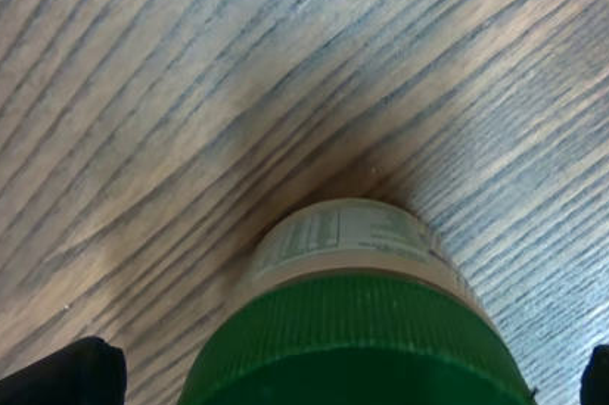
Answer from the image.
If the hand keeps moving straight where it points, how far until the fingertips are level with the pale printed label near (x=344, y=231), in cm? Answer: 2.5 cm
